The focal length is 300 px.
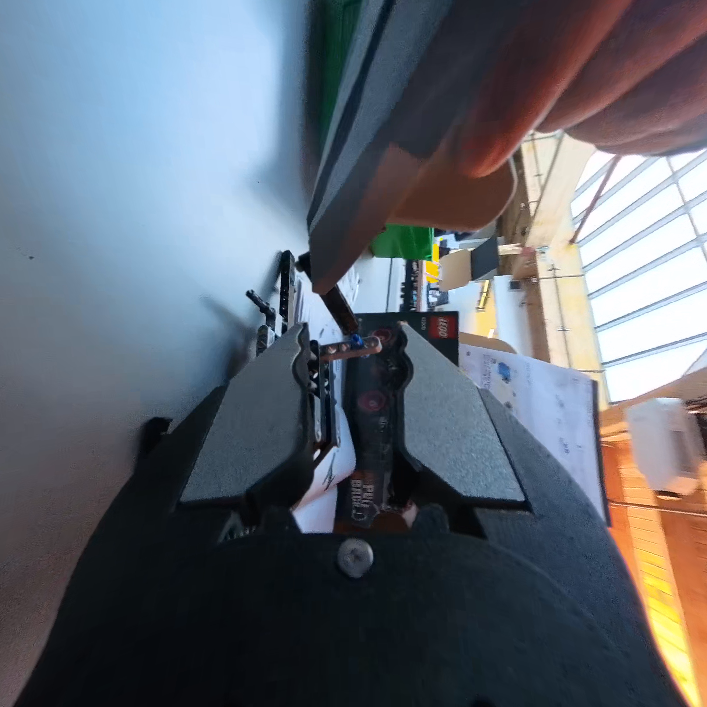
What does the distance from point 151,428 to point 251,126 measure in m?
0.194

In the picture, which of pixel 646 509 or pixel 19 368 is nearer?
pixel 19 368

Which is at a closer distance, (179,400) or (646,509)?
(179,400)

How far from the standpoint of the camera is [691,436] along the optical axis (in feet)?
7.705

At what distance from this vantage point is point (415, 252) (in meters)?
0.493

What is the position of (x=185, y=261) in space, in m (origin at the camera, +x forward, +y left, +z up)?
(0.145, 0.083, 0.045)

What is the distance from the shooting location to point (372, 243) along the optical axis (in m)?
0.486

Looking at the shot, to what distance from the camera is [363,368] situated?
386 mm

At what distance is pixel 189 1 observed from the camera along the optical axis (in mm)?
147

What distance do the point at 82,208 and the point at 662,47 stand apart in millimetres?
171

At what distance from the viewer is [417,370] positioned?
101mm

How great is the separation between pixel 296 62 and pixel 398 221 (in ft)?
0.862

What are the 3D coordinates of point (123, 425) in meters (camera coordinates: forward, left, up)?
(0.118, 0.091, -0.029)

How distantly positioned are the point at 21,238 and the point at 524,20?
0.143 meters

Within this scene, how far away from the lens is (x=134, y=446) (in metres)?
0.122

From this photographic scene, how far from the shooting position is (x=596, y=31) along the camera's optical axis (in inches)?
2.43

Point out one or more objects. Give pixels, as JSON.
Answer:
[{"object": "blue pin", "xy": [355, 338]}, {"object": "model", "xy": [325, 390]}]
